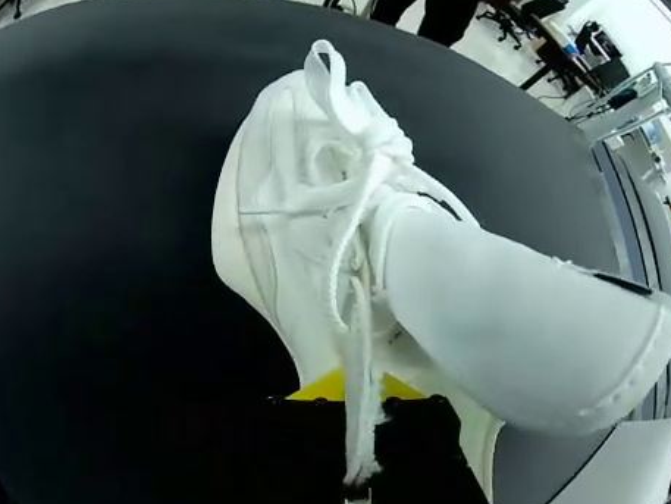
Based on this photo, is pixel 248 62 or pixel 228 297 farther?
pixel 248 62

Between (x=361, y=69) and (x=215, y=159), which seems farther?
(x=361, y=69)

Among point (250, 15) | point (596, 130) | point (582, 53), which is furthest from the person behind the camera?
point (582, 53)

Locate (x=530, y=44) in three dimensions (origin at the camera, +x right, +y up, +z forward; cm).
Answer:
(285.2, 312.6, 317.2)

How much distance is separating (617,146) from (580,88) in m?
0.645

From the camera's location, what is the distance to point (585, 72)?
44.31 inches

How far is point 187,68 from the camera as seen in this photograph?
0.732 ft

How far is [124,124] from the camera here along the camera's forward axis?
0.621ft

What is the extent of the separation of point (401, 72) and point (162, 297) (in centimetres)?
34.3

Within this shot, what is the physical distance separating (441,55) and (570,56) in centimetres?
150.1

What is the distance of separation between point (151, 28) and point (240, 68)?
129 millimetres

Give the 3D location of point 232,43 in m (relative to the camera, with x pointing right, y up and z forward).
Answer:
(-0.108, 0.208, 0.249)

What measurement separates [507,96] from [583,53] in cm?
431.6

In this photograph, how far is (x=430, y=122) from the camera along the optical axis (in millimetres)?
311

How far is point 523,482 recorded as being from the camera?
0.220m

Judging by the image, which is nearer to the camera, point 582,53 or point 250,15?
point 250,15

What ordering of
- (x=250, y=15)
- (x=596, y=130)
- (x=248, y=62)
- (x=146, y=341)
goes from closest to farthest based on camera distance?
(x=146, y=341) < (x=248, y=62) < (x=250, y=15) < (x=596, y=130)

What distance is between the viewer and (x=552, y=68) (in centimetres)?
117.2

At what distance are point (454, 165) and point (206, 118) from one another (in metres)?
0.247

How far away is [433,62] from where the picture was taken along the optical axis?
0.364 m

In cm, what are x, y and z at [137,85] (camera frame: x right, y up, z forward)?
(-17.6, 14.2, 20.1)

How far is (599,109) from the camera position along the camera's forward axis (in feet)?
4.045

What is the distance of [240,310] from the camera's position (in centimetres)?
18.7
